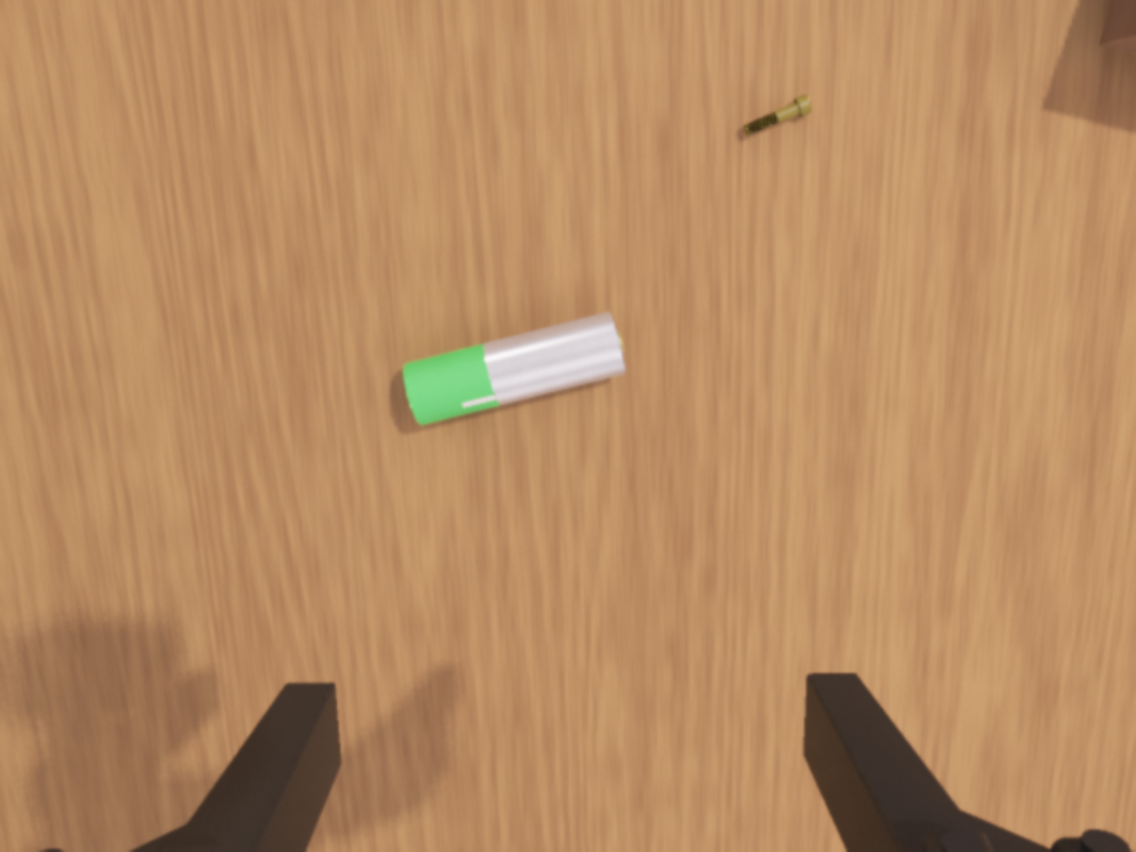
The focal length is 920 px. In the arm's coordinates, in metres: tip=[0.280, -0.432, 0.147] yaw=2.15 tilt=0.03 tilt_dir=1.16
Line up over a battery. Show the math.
Battery: pixel (513, 368)
Where the gripper would land: (558, 428)
Error right in the picture ≈ -0.014 m
Error up in the picture ≈ 0.026 m
Picture right, in the arm's axes = (cos(yaw), sin(yaw)) = (cos(2.15), sin(2.15)) = (-0.547, 0.837)
Picture up, in the arm's axes = (-sin(yaw), cos(yaw)) = (-0.837, -0.547)
Move = error right * picture right + error up * picture up = -0.014 * (-0.547, 0.837) + 0.026 * (-0.837, -0.547) = (-0.014, -0.026) m
Goal = tip + move = (0.280, -0.432) + (-0.014, -0.026) = (0.266, -0.458) m
Length of the move = sqrt((-0.014)^2 + (-0.026)^2) = 0.030 m
Lined up to begin with (within 0.02 m)? 0.030 >= 0.02, so no
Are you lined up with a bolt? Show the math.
Bolt: pixel (780, 116)
Where the gripper would land: (558, 428)
Error right in the picture ≈ 0.071 m
Error up in the picture ≈ 0.102 m
Picture right, in the arm's axes = (cos(yaw), sin(yaw)) = (cos(2.15), sin(2.15)) = (-0.547, 0.837)
Picture up, in the arm's axes = (-sin(yaw), cos(yaw)) = (-0.837, -0.547)
Move = error right * picture right + error up * picture up = 0.071 * (-0.547, 0.837) + 0.102 * (-0.837, -0.547) = (-0.124, 0.004) m
Goal = tip + move = (0.280, -0.432) + (-0.124, 0.004) = (0.156, -0.428) m
Length of the move = sqrt((-0.124)^2 + 0.004^2) = 0.124 m
Lined up (within 0.02 m)? 0.124 >= 0.02, so no
